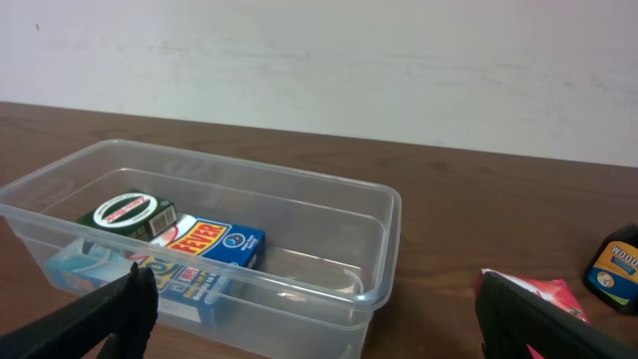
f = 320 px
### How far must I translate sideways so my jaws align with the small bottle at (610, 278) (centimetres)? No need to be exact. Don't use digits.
Twenty-seven centimetres right

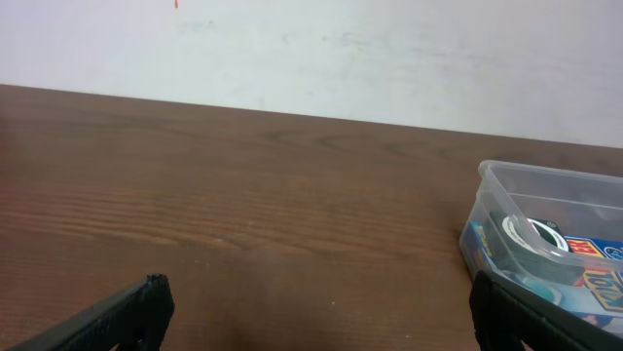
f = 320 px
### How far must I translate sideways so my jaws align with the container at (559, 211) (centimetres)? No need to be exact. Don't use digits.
Twenty-seven centimetres right

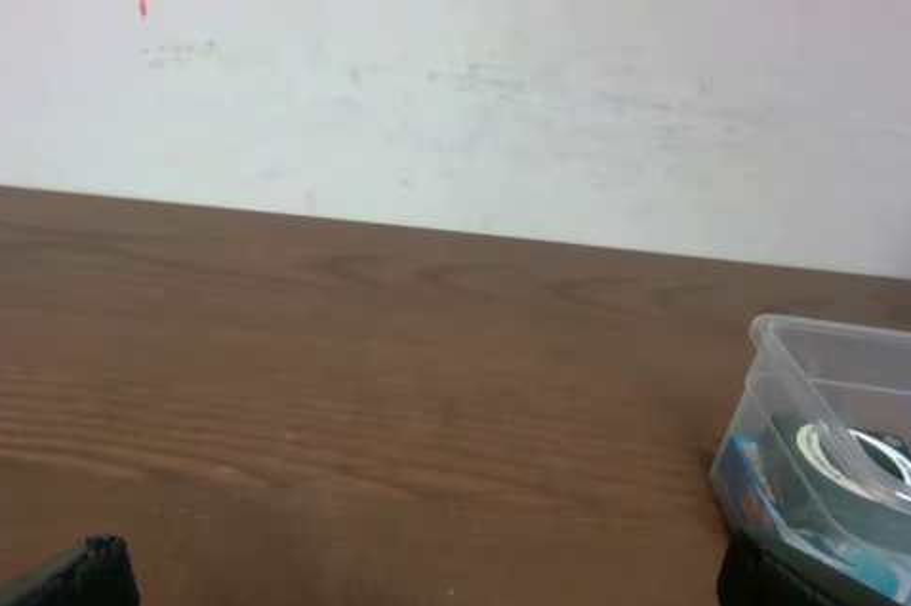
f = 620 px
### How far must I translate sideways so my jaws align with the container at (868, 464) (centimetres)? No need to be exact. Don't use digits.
Eighteen centimetres right

